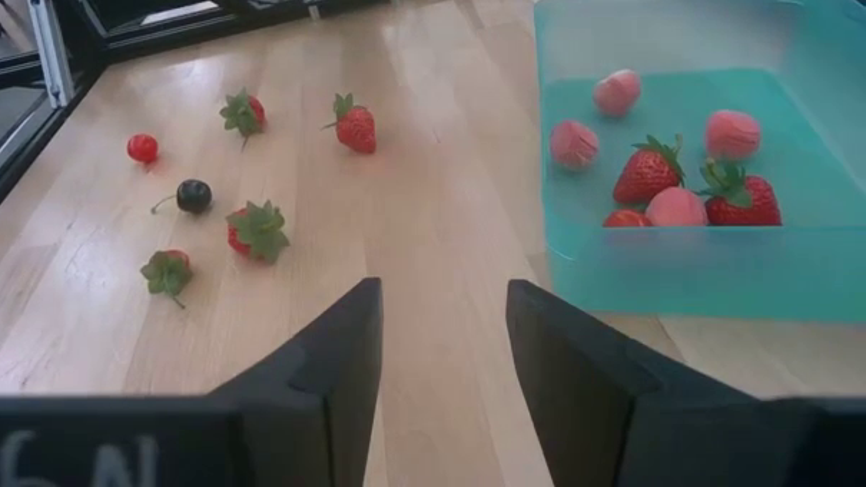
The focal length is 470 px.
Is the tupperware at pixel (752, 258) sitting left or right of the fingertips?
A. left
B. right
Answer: B. right
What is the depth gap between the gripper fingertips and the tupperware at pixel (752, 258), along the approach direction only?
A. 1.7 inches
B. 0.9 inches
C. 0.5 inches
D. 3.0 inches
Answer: D. 3.0 inches
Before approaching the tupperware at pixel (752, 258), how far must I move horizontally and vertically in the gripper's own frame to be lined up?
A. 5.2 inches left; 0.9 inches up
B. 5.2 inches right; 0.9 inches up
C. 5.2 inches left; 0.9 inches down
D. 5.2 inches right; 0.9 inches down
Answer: D. 5.2 inches right; 0.9 inches down
